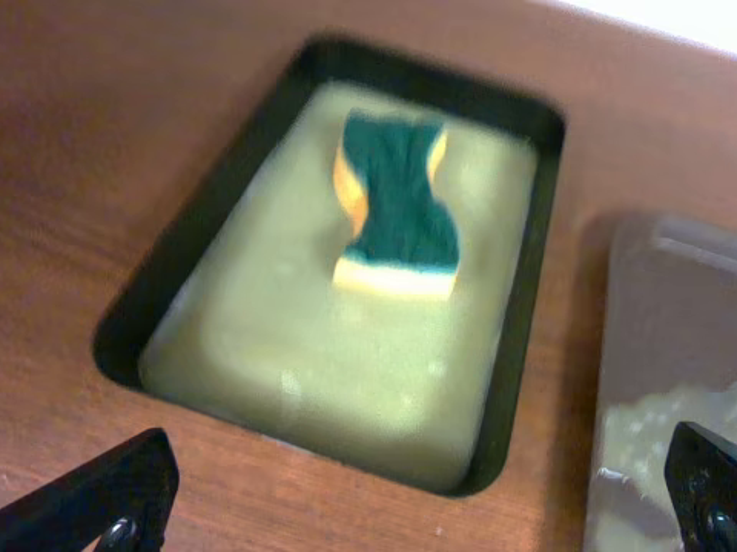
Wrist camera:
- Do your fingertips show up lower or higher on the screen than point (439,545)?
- Higher.
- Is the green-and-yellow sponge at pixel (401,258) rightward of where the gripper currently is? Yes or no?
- No.
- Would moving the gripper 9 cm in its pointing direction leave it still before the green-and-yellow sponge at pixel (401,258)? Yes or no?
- Yes.
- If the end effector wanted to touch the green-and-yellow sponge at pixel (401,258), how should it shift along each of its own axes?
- 1.2 cm left, then 3.7 cm down, then 17.5 cm forward.
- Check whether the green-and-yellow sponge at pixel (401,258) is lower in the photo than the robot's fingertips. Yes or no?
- No.
